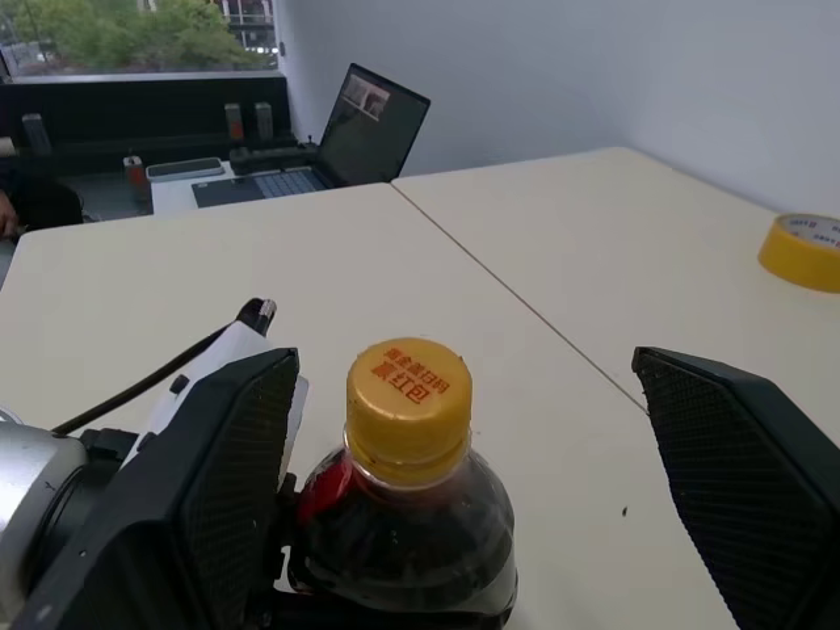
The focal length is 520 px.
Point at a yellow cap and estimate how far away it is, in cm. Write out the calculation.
Pixel: (410, 386)
Opposite edges: (405, 484), (412, 339)
Span in the image = √((412 − 405)² + (484 − 339)²) = 145 px
Physical span ≈ 3.0 cm
Distance = focal length × physical span ÷ span in the image = 520 × 3.0 ÷ 145 = 10.8 cm
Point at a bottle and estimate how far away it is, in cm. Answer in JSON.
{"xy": [407, 515], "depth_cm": 11.7}
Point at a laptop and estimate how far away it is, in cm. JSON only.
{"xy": [377, 117], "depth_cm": 90.1}
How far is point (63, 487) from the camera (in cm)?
15.2
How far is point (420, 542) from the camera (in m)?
0.119
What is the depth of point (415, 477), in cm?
10.6
